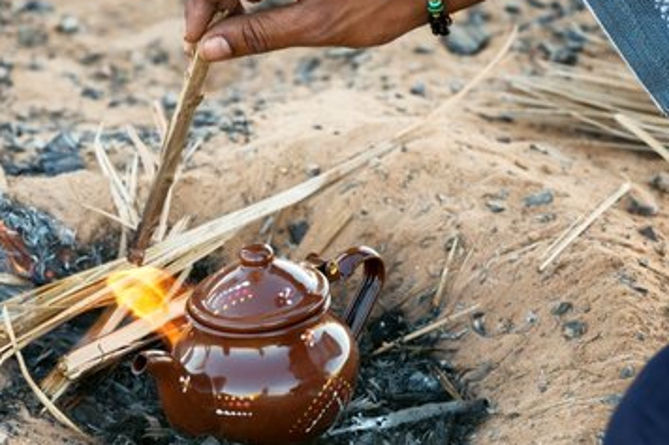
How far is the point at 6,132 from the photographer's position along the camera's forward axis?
4012 mm

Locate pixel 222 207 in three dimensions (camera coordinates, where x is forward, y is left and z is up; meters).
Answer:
(3.53, 0.28, 0.04)

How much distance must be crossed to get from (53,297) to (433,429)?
0.87 meters

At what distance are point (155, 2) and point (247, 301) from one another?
103 inches

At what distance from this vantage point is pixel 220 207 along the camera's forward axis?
3.53m

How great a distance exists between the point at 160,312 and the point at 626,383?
997mm

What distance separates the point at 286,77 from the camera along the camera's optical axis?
447 centimetres

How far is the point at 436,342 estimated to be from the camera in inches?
124

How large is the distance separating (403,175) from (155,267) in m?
0.67

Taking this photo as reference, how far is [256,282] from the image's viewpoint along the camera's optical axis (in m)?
2.76

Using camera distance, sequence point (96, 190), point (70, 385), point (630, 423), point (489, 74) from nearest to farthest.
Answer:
point (630, 423), point (70, 385), point (96, 190), point (489, 74)

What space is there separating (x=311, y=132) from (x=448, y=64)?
81 cm

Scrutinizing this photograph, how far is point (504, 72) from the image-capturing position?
14.1 feet

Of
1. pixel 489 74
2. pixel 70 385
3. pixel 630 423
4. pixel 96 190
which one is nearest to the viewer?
pixel 630 423

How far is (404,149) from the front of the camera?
3.56 metres

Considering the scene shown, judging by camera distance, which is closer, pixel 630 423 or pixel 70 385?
pixel 630 423

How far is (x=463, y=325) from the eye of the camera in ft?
10.3

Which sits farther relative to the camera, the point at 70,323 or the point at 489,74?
the point at 489,74

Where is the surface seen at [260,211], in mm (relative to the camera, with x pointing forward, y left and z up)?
(3321, 172, 26)

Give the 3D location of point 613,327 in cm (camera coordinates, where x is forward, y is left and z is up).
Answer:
(292, -57, -21)

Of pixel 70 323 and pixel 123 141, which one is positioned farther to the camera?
pixel 123 141

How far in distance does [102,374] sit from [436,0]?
1.14 meters

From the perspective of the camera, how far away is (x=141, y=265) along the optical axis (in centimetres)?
316
